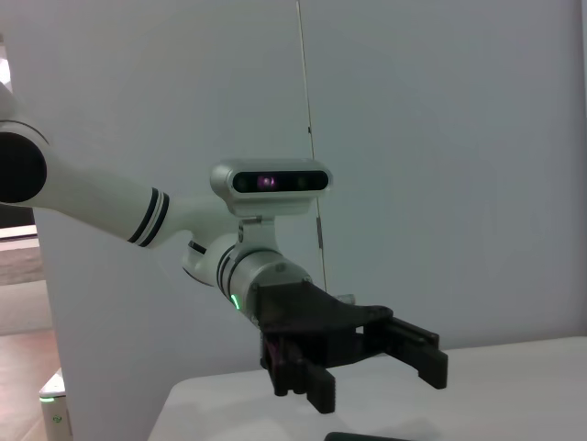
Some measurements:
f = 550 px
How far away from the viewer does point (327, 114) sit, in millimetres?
728 millimetres
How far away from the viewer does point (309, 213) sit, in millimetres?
750 millimetres
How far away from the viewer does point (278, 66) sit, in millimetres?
716 millimetres
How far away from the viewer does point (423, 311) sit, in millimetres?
780 millimetres
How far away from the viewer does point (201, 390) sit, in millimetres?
733 millimetres
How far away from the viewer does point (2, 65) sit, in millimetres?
724 millimetres
